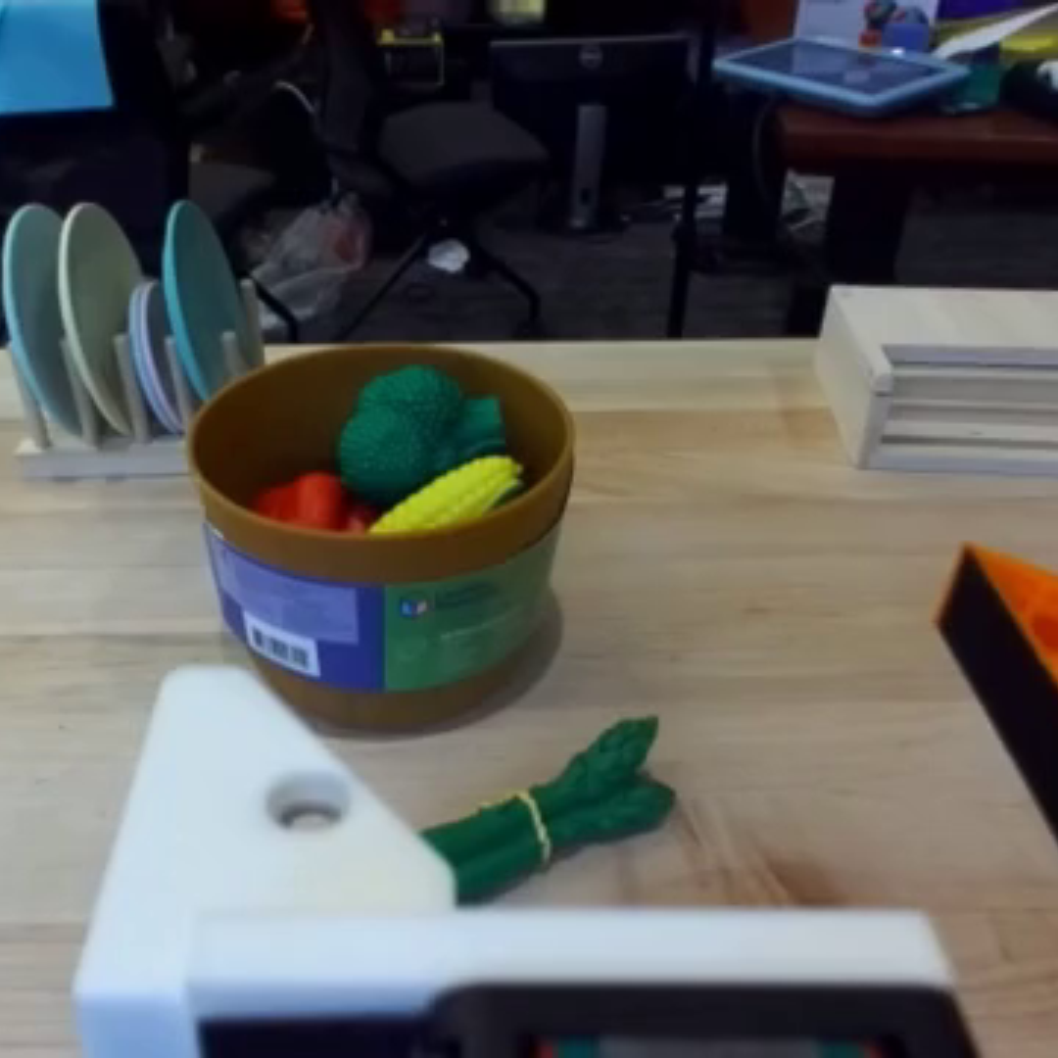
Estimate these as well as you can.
grip width for the bucket near 383,621: 120 millimetres
range to the bucket near 383,621: 353 millimetres
